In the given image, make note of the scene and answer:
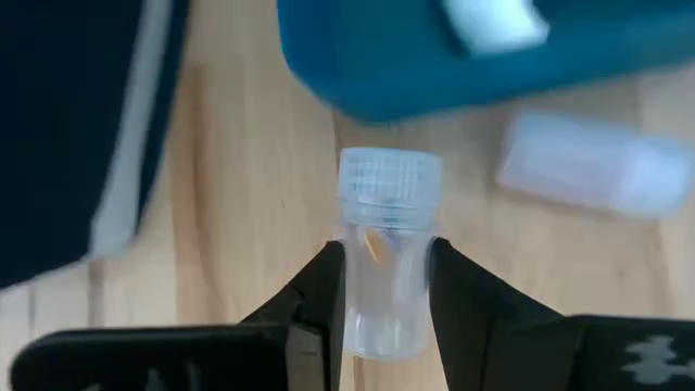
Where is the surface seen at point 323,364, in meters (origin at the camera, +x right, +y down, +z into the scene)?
(-0.005, 0.029, 0.062)

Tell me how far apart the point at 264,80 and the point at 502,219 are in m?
0.14

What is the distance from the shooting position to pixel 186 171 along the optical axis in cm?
18.7

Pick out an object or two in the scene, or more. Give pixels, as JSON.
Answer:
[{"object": "small clear vial", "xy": [388, 255]}]

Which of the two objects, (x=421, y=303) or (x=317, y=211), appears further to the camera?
(x=317, y=211)

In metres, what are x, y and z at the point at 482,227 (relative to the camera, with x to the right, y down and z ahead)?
(0.060, 0.013, 0.159)

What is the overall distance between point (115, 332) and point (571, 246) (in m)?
0.17

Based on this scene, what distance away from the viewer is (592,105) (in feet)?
0.51

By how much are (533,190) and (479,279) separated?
80mm

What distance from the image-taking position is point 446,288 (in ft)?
0.27

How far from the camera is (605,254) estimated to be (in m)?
0.15

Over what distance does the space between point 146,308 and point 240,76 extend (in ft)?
0.44

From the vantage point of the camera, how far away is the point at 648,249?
0.15 m

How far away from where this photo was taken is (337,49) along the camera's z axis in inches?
6.94

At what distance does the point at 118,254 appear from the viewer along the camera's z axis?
19.0 cm

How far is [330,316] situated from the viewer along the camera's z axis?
0.216 feet

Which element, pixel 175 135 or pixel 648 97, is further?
pixel 175 135

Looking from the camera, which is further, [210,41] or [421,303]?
[210,41]
